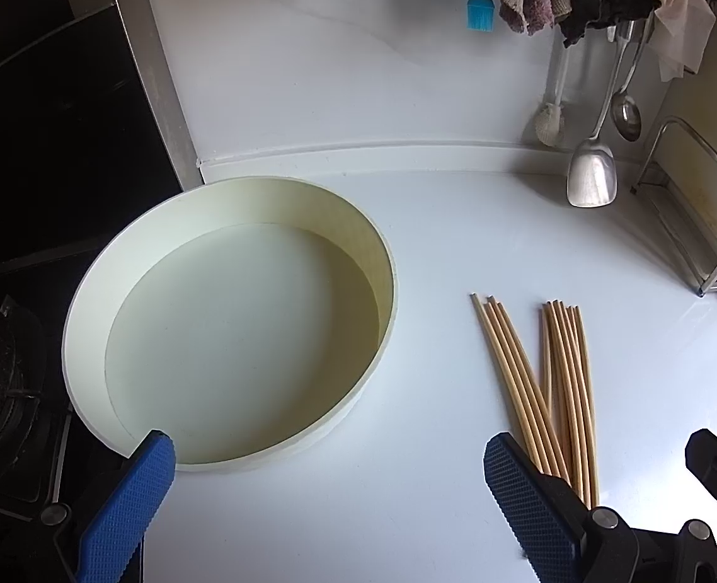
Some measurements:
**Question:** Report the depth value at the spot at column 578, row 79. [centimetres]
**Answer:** Its depth is about 40.6 cm.

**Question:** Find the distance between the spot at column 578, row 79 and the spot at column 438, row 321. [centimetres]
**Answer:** Best guess: 39.4 cm.

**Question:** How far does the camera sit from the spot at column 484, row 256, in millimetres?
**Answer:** 413 mm, roughly.

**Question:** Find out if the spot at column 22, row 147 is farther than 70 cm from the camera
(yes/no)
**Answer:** no

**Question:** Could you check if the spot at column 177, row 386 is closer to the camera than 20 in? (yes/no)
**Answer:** yes

